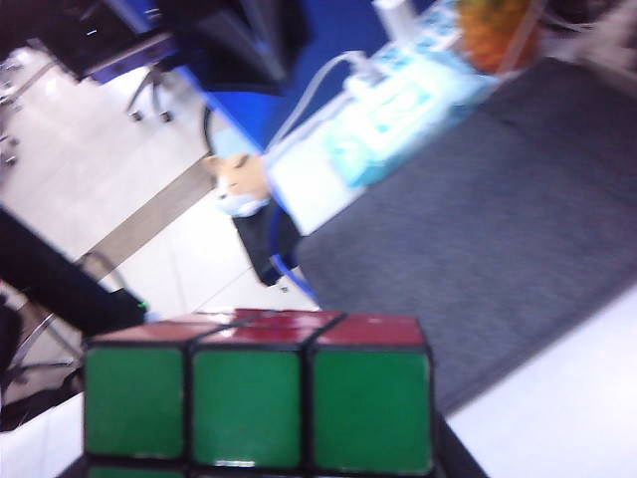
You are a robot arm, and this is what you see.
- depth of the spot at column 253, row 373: 7.1 centimeters.
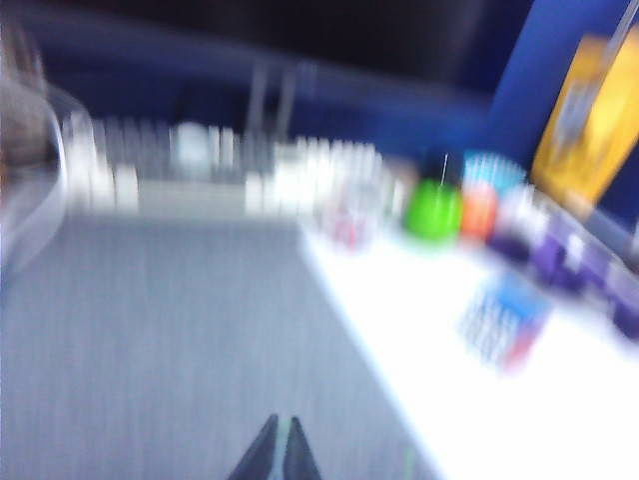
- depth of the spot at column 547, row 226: 60.6 centimeters.
